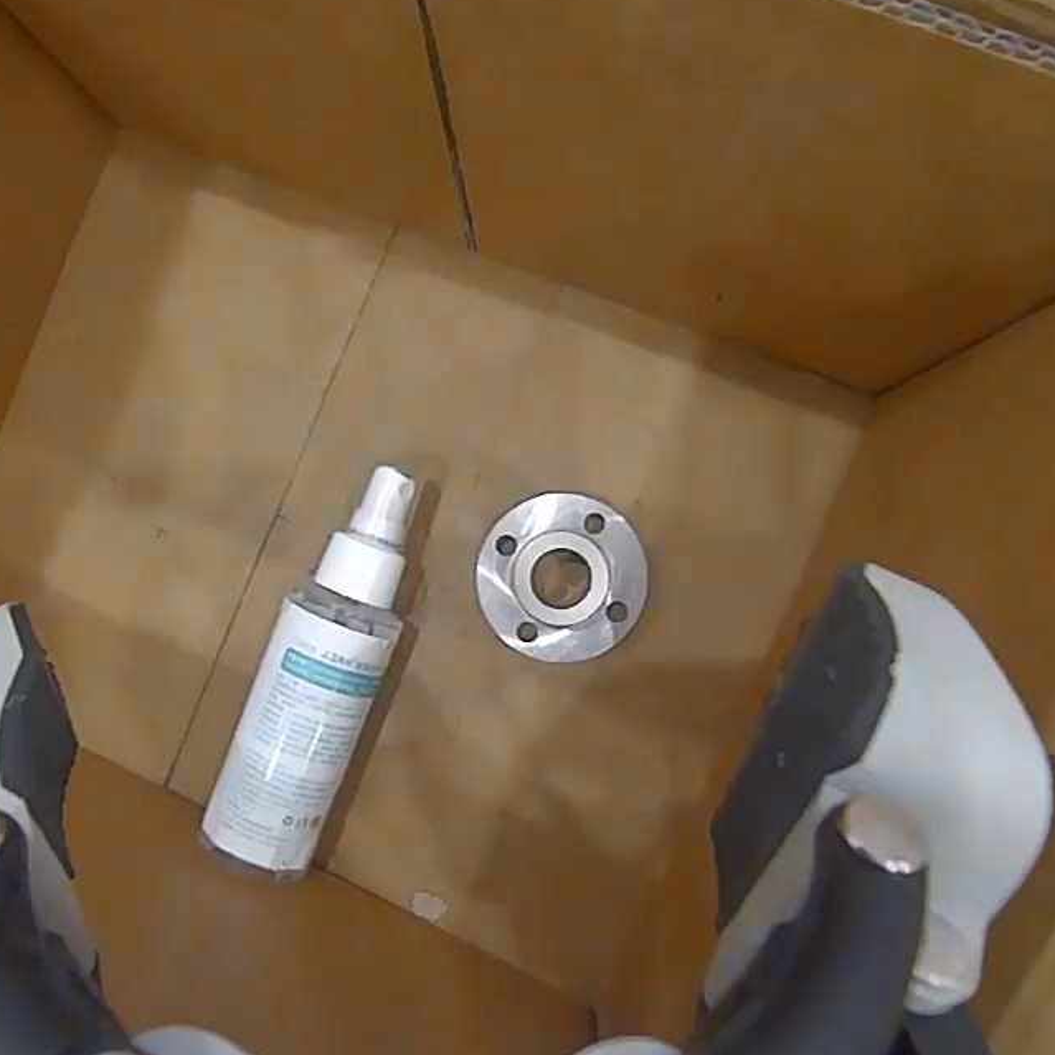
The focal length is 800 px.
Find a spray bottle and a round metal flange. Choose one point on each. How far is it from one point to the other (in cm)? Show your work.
Spray bottle: at (332, 643), depth: about 24.3 cm
Round metal flange: at (560, 570), depth: about 25.7 cm
Difference in the image plane: about 7.5 cm
Depth difference = 25.7 - 24.3 = 1.4 cm
Distance = sqrt(difference in the image plane^2 + depth difference^2) = sqrt(7.5^2 + 1.4^2) = 7.6 cm
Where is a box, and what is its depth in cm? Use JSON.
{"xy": [157, 152], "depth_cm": 28.7}
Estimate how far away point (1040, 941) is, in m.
0.10
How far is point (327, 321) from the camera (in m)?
0.28
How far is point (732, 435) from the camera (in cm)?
25.5
